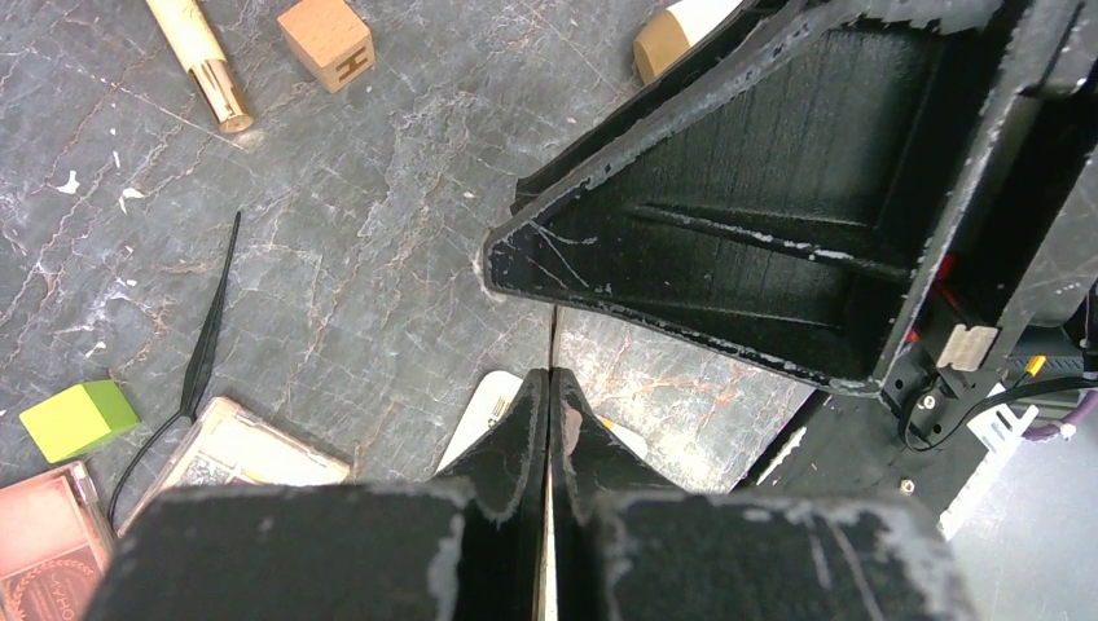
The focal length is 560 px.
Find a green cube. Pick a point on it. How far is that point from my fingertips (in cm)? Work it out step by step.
Where the fingertips would meet: at (550, 382), depth ≈ 14.9 cm
Green cube: at (86, 414), depth ≈ 23.3 cm
Ahead = object depth - fingertip depth = 23.3 - 14.9 = 8.4 cm
Right of the fingertips ≈ -19.7 cm
Down from the fingertips ≈ 2.5 cm
Straight-line distance = √(ahead² + right² + down²) = √(8.4² + (-19.7)² + 2.5²) = 21.6 cm
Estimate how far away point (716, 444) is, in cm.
32.4
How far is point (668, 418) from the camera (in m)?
0.318
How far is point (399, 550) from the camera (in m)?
0.032
